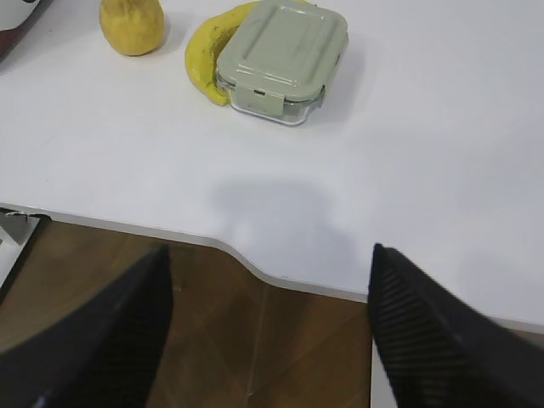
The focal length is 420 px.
Suppose the arm on whichever side of the frame is closer handles the pear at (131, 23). Is that the right-side arm? No.
To fix the centring error on the pear, should the camera be rotated left or right? Left.
